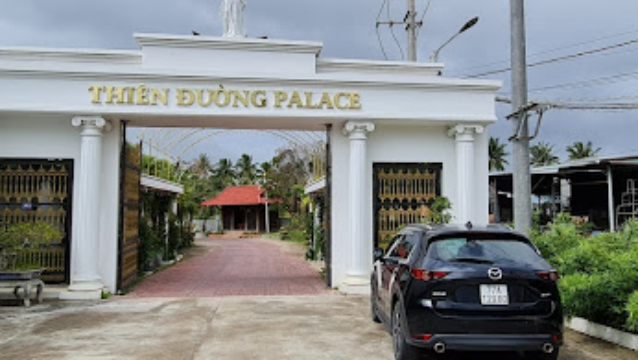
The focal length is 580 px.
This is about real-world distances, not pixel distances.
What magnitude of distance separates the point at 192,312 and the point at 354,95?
5.19m

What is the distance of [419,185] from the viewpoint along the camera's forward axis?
40.4 ft

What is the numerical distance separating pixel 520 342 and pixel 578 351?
72.5 inches

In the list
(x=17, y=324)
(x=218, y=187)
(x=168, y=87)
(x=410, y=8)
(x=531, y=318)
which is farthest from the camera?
(x=218, y=187)

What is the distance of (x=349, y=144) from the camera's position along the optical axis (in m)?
12.0

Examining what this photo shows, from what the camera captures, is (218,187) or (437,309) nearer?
(437,309)

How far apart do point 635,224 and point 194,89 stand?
808cm

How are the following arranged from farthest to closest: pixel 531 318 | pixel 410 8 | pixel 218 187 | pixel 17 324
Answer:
pixel 218 187 > pixel 410 8 > pixel 17 324 > pixel 531 318

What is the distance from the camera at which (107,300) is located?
10891mm

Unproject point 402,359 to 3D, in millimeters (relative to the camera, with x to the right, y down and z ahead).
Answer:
(853, 1806, 5836)

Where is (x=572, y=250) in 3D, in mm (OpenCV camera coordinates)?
(3787, 1038, 8516)

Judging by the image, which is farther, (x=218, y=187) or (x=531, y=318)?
(x=218, y=187)

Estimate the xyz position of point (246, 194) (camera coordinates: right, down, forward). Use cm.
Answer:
(-618, 121, 4924)

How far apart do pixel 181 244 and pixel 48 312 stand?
16.8 meters

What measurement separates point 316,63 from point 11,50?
232 inches

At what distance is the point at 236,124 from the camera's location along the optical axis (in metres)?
12.3

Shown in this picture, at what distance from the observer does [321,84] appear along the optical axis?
1144 centimetres

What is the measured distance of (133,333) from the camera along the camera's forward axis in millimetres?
7712

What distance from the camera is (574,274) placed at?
26.0ft

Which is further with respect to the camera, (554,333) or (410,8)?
(410,8)

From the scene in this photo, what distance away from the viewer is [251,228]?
49.5 metres

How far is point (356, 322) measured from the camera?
8.47 m

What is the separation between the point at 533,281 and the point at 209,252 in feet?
75.1
